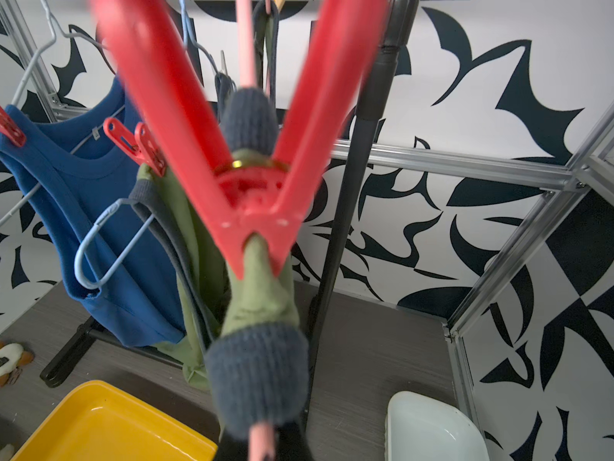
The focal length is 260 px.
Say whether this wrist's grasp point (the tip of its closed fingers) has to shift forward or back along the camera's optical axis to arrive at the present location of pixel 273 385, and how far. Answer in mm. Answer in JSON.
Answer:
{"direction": "back", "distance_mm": 34}

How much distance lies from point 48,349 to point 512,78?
1.079 metres

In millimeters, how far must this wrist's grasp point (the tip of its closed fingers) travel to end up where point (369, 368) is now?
615

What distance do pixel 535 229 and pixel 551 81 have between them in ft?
0.815

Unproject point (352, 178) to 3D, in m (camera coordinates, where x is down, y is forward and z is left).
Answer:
(-0.053, 0.295, -0.047)

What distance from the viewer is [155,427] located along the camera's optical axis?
0.466 m

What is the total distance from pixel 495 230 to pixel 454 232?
0.234 feet

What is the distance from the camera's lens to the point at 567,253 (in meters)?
0.509

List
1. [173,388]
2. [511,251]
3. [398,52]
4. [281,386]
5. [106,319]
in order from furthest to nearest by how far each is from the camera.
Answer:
[511,251]
[173,388]
[106,319]
[398,52]
[281,386]

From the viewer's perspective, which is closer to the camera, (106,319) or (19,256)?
(106,319)

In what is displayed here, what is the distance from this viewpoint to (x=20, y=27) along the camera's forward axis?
52.5cm

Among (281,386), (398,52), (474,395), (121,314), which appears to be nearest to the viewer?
(281,386)

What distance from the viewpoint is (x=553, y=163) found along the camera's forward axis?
0.510m

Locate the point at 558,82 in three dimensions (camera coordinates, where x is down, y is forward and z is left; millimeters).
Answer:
(-205, 443, -369)

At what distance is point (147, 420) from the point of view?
0.465 m

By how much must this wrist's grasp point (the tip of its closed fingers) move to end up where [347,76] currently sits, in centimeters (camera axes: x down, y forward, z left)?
(-7.8, -4.5, -2.0)

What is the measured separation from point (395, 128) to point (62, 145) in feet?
1.758

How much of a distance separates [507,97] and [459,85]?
74mm

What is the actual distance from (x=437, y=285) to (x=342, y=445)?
0.423 m

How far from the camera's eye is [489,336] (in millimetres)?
647

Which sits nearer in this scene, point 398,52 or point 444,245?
point 398,52

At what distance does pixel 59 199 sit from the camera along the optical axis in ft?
0.822

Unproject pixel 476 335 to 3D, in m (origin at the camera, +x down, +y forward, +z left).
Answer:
(0.239, 0.693, -0.407)

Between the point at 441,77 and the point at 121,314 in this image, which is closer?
the point at 121,314

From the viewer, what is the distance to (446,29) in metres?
0.428

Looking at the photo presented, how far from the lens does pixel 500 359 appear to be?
0.600 meters

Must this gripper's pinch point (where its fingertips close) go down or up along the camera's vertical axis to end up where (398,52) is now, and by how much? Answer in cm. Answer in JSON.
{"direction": "up", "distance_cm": 18.5}
